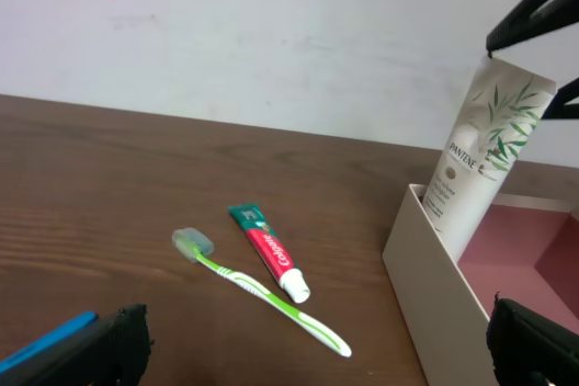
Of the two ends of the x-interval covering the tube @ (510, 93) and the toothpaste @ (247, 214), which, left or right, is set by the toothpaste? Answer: left
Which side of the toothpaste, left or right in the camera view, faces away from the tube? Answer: left
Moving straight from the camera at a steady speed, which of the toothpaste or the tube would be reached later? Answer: the toothpaste
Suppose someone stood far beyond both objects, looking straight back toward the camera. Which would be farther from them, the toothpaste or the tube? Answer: the tube
